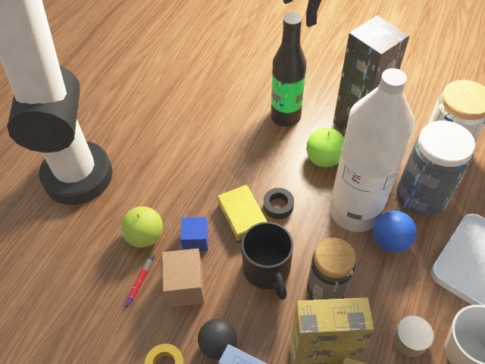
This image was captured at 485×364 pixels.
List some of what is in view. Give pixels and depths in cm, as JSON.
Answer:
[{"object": "pen", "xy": [140, 279], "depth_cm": 82.6}, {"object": "jar", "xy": [435, 167], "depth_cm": 78.4}]

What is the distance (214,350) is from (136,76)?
24.40 inches

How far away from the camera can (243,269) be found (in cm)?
82.5

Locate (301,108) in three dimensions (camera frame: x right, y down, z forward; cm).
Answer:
(11.4, -14.1, 100.6)

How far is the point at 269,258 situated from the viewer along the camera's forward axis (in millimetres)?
849

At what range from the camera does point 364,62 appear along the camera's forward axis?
85.0 centimetres

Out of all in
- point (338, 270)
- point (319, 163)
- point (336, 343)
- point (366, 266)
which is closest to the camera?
point (336, 343)

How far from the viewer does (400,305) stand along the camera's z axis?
2.634 feet

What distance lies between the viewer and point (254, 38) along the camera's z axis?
1164 millimetres

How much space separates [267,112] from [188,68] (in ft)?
0.689

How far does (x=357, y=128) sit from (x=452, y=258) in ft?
1.002

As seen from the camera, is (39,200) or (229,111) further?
(229,111)

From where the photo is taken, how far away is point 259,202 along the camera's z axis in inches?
36.07

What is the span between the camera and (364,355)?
2.496ft

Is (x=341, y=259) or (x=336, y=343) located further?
(x=341, y=259)

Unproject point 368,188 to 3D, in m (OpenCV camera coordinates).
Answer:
(0.186, 0.009, 0.772)

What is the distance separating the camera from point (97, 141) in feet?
3.291

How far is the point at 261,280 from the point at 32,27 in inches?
18.56
